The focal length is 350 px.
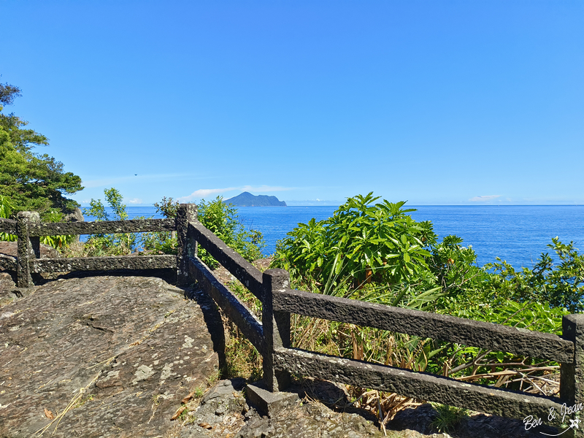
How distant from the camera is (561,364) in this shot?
2.26 metres

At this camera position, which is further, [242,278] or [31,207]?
[31,207]

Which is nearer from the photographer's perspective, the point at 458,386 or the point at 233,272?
the point at 458,386

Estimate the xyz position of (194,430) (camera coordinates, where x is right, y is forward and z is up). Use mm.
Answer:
(-791, 2879, -1715)

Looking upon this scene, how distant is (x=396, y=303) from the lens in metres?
3.77

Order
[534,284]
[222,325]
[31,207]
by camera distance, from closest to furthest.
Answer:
[222,325], [534,284], [31,207]

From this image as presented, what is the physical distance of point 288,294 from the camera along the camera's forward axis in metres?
2.83

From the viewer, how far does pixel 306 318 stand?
390cm

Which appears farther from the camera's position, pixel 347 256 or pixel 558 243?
pixel 558 243

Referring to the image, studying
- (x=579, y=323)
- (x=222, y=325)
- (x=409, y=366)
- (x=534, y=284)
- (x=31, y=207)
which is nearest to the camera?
(x=579, y=323)

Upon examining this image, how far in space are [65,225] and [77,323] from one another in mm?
1870

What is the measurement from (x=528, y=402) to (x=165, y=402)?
111 inches

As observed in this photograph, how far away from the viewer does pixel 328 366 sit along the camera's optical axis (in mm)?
2766

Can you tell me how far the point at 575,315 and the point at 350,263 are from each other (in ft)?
8.91

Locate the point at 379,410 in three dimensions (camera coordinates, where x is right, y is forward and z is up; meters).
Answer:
(0.66, 2.66, -1.43)

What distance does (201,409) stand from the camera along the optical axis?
3084 millimetres

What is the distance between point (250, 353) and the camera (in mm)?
3832

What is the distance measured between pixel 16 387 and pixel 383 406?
3.58 m

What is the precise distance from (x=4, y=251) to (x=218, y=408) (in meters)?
6.71

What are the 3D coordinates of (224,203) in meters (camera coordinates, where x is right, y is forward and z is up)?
(-1.46, 7.66, 0.34)

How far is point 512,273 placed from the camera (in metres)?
5.93

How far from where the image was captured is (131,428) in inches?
111

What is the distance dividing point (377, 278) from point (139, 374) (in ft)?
10.4
